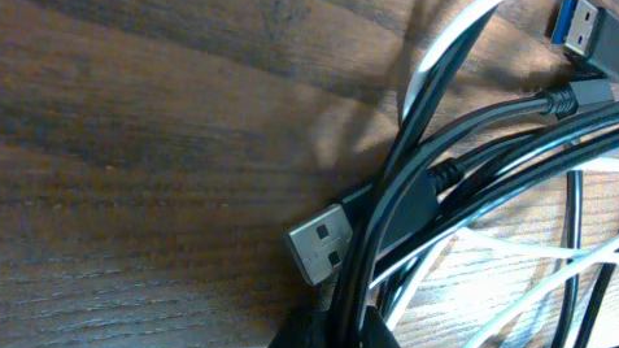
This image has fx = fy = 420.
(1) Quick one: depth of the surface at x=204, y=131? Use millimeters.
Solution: ~71mm
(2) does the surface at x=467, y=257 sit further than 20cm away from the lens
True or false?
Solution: False
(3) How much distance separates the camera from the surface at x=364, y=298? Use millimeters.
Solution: ~82mm
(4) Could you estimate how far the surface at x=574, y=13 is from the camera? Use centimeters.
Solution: ~10.4cm
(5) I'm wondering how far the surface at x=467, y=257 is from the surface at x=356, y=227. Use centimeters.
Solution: ~5.5cm
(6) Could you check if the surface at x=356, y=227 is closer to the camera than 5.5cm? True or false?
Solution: False
